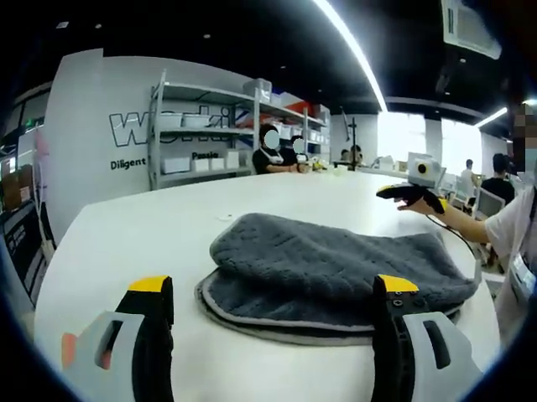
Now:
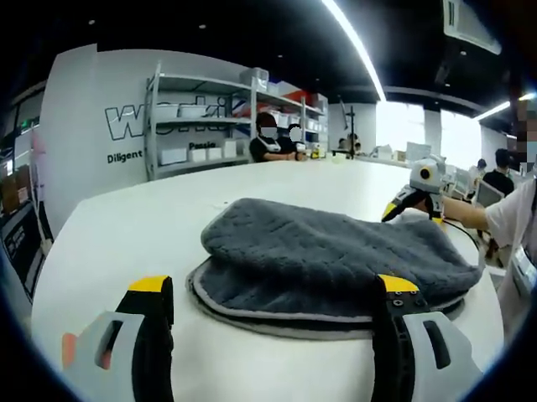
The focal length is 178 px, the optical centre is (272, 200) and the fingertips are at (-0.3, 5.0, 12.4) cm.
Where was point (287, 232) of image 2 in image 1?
[292, 246]
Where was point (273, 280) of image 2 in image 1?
[279, 291]
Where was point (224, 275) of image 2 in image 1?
[231, 285]
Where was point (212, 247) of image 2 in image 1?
[221, 259]
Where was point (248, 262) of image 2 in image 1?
[255, 274]
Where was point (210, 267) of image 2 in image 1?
[218, 277]
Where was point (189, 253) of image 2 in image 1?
[195, 263]
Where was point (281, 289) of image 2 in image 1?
[286, 299]
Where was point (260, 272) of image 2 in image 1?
[265, 283]
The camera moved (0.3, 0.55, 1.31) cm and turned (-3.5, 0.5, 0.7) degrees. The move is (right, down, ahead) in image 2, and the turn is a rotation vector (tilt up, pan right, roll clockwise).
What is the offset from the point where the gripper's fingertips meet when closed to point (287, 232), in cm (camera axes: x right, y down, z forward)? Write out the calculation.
In image 1: (292, 246)
Lens distortion: small
Without the rotation = (292, 246) rotated by (3.5, -0.5, -0.7) degrees = (291, 234)
Parallax in x = 291 - 287 = 4 px, too small to triangulate
Estimated depth: about 17.7 cm
Right of the camera = (x - centre x) * depth / focal length = (287 - 272) * 17.7 / 178 = 1.5 cm
Down from the camera = (y - centre y) * depth / focal length = (232 - 200) * 17.7 / 178 = 3.2 cm
Offset = (right, down, depth) - fingertips = (1.5, 3.2, 17.7) - (-0.3, 5.0, 12.4) = (1.8, -1.8, 5.3) cm
Would closing now pinch that exact spot? no
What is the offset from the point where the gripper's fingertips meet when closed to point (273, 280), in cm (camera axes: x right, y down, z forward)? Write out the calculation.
In image 1: (279, 291)
Lens distortion: small
Without the rotation = (279, 291) rotated by (3.5, -0.5, -0.7) degrees = (278, 278)
Parallax in x = 278 - 273 = 5 px, too small to triangulate
Estimated depth: about 14.3 cm
Right of the camera: about 0.2 cm
Down from the camera: about 6.8 cm
Offset = (right, down, depth) - fingertips = (0.2, 6.8, 14.3) - (-0.3, 5.0, 12.4) = (0.5, 1.8, 1.9) cm
Would closing now pinch that exact spot? no
